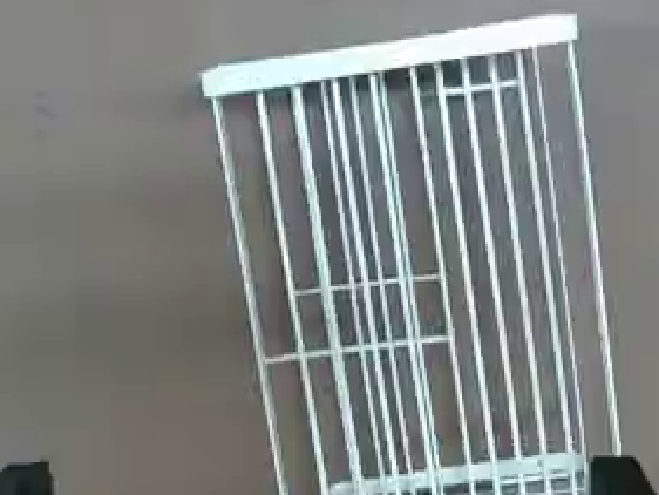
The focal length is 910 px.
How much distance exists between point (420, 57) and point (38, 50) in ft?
1.01

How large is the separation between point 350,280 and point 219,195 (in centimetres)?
10.5

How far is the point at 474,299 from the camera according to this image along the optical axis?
23.86 inches

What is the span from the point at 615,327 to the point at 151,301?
1.035 ft

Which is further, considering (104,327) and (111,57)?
(104,327)

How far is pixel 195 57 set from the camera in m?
0.60

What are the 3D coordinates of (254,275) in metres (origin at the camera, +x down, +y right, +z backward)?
(0.018, -0.050, -0.624)

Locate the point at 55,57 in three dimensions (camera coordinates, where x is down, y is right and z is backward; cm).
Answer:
(-12.7, -18.2, -60.3)

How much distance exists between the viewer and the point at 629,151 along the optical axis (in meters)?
0.58

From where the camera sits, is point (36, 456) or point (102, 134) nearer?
point (102, 134)

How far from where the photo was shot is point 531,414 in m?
0.63

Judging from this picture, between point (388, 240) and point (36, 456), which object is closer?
point (388, 240)

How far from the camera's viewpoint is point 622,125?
0.58 m

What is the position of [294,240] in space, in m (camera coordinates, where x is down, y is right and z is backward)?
(-0.006, -0.023, -0.614)

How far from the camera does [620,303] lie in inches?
23.94

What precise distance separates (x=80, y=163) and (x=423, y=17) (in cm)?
24.9

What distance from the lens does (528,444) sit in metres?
0.64

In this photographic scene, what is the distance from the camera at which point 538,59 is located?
0.58m

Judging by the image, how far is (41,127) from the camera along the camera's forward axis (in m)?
0.61

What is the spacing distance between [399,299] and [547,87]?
17.1cm

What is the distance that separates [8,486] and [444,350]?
0.50 metres
